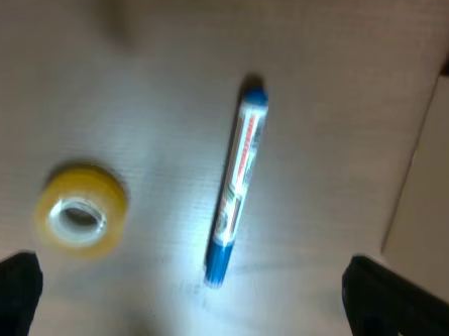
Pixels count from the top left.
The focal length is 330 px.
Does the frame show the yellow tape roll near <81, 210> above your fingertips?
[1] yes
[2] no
1

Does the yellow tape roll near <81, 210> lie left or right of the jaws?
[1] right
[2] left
2

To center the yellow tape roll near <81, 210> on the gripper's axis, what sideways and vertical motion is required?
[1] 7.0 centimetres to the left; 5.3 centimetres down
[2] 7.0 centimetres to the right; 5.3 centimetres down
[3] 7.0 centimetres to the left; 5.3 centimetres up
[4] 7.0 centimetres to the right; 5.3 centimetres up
1

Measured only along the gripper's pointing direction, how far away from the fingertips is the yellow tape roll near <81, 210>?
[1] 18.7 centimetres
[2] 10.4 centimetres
2

